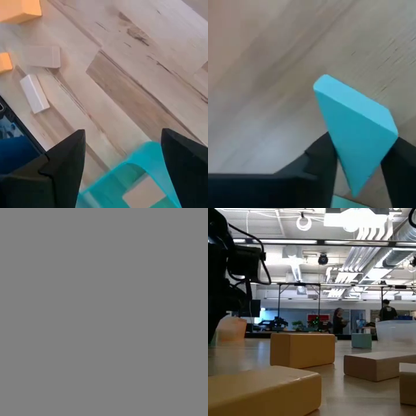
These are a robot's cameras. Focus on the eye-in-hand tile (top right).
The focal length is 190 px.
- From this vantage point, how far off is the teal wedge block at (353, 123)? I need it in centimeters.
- 7.8 cm or so.
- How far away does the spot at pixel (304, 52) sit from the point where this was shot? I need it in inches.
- Its depth is about 4.0 in.
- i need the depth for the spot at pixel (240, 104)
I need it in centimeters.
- 12.3 cm or so.
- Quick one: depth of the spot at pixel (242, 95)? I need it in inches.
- 4.8 in.
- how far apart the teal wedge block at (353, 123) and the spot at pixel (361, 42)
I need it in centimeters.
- Around 4.3 cm.
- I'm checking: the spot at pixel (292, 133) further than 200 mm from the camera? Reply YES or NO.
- NO.
